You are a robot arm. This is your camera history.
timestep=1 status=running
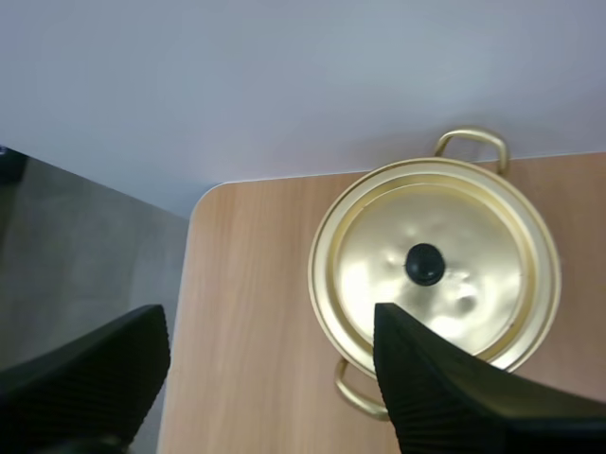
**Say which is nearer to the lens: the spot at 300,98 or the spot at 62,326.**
The spot at 300,98 is nearer the lens.

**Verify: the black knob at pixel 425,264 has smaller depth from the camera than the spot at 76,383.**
no

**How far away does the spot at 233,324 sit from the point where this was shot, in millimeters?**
It's roughly 388 mm from the lens.

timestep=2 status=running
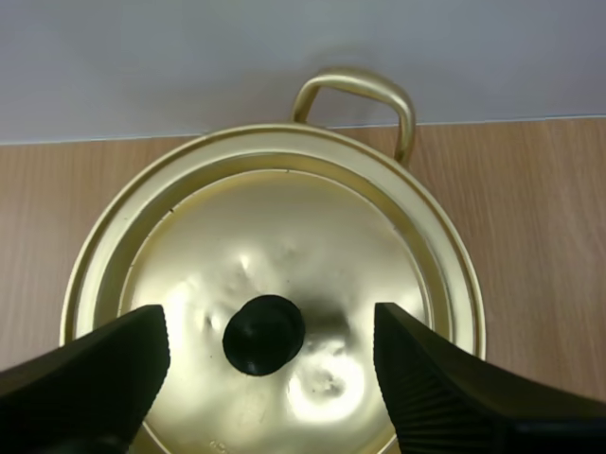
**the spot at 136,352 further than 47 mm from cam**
yes

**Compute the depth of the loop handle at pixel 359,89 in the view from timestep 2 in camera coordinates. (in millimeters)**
The depth is 143 mm.

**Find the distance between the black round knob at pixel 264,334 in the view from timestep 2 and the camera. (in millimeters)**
It's roughly 132 mm from the lens.

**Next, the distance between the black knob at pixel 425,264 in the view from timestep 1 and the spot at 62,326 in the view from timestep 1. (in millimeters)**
Estimated: 1735 mm.

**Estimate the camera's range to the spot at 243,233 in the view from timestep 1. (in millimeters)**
415 mm or so.

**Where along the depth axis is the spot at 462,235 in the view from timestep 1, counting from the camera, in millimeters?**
It's about 266 mm away.

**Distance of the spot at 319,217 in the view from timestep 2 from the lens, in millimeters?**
Roughly 157 mm from the viewpoint.

